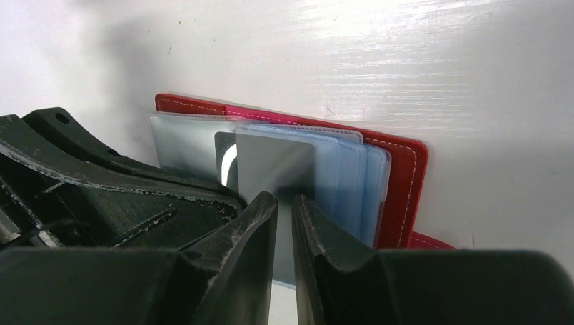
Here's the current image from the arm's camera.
Q1. Pixel <340, 69> farther than pixel <238, 285> by? Tell me briefly.
A1. Subtracting the depth of pixel <238, 285> from that of pixel <340, 69> gives 6.7 cm.

Q2. need distance pixel <494, 12> to pixel <287, 61>
Tell me briefly.
A2. Between pixel <494, 12> and pixel <287, 61>, the distance is 7.9 cm.

Q3. Which would the camera see as farther away: pixel <494, 12> or pixel <66, 242>? Tell me briefly.
A3. Measured from the camera, the farther of pixel <494, 12> and pixel <66, 242> is pixel <66, 242>.

